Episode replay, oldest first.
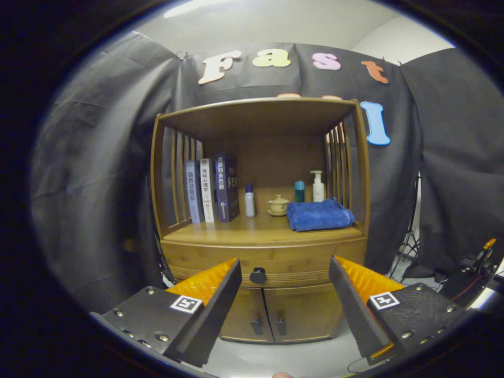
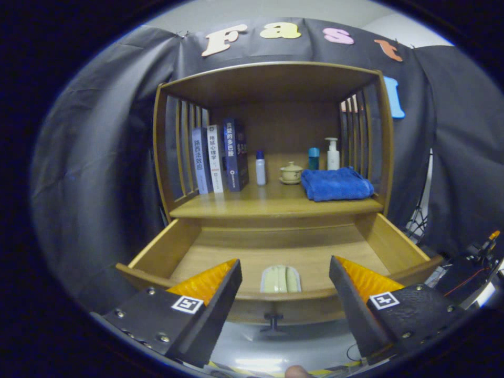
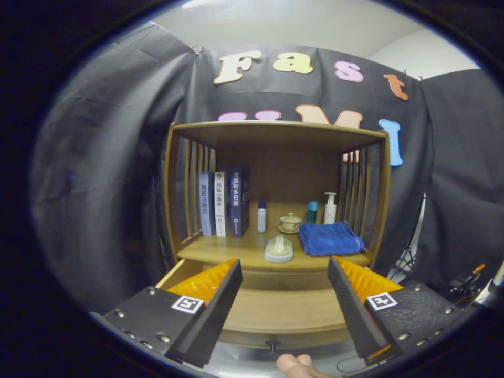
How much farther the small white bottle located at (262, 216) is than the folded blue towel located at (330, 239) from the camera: 21 cm.
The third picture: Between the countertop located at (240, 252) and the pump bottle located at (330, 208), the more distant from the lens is the pump bottle.
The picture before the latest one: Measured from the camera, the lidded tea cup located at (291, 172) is 57 cm away.
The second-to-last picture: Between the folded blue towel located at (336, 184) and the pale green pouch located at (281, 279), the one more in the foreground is the pale green pouch.
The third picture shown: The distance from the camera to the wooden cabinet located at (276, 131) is 43 cm.
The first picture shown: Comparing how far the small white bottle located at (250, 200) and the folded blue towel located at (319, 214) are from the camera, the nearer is the folded blue towel.
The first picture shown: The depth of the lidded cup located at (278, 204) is 63 cm.
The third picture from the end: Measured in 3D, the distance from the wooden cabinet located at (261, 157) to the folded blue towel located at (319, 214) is 45 cm.
